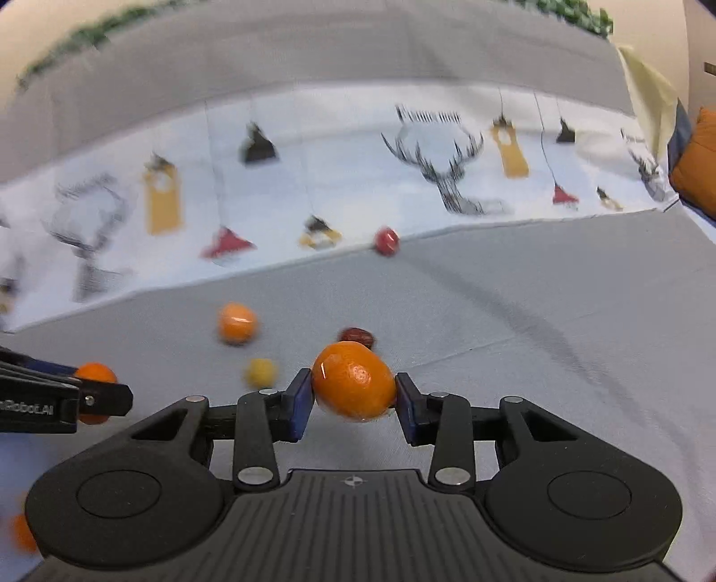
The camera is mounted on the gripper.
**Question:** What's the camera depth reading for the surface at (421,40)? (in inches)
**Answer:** Roughly 17.9 inches.

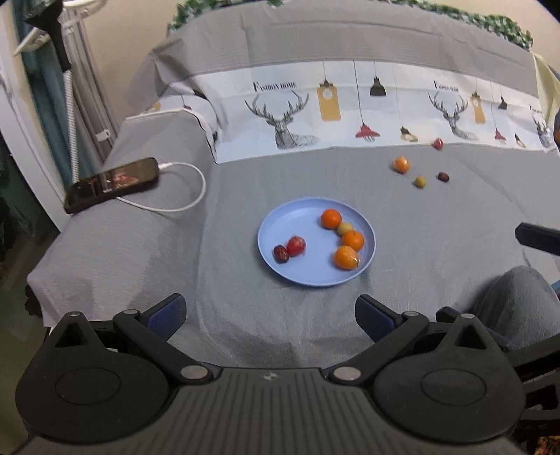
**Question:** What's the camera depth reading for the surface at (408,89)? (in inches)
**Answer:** Roughly 26.4 inches.

